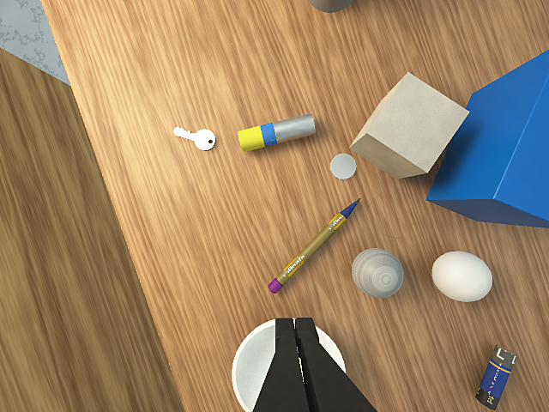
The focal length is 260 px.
the cube at (409, 129) from gripper fingertips: 15.1 centimetres.
EE vertical move in image to aim at the ball at (377, 273): Up.
the point at (490, 96) left or right of hand: Right.
the coin distance (gripper tips): 14.6 centimetres.
TCP to the pen along tool axis: 8.8 centimetres.
vertical aim offset for the key, gripper frame: 12.5 centimetres up.
the pen in-plane gripper correction: 2.2 centimetres right and 2.7 centimetres up.
the ball at (461, 276) side-to-side offset from the gripper axis: 13.0 centimetres right.
